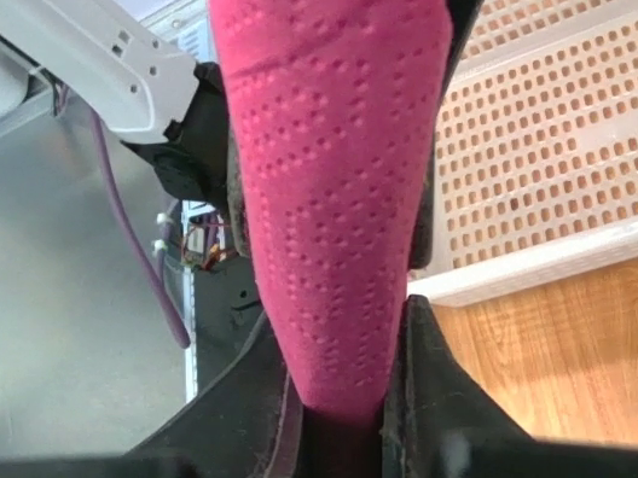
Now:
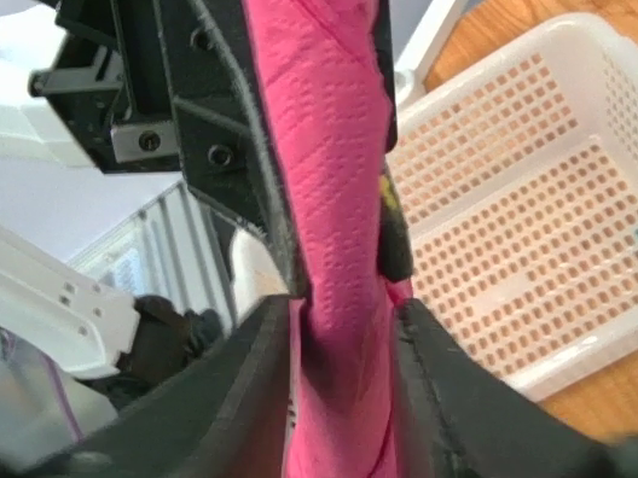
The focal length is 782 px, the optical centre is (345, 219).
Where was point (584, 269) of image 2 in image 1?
out of view
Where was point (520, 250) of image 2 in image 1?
out of view
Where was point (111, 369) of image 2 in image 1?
[160, 138]
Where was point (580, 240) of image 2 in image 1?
out of view
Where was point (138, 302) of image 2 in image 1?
[199, 68]
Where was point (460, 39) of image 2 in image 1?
out of view
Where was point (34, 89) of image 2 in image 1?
out of view
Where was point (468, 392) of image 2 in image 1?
on the gripper
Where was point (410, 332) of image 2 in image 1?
on the gripper
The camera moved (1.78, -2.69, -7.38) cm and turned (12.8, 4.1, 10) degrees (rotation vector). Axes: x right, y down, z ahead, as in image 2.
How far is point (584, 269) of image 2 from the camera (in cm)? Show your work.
Same point in image 1: out of view, so can't triangulate
Estimated depth ≈ 59.5 cm
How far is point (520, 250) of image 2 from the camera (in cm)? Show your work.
Same point in image 1: out of view, so can't triangulate
Estimated depth ≈ 63.3 cm
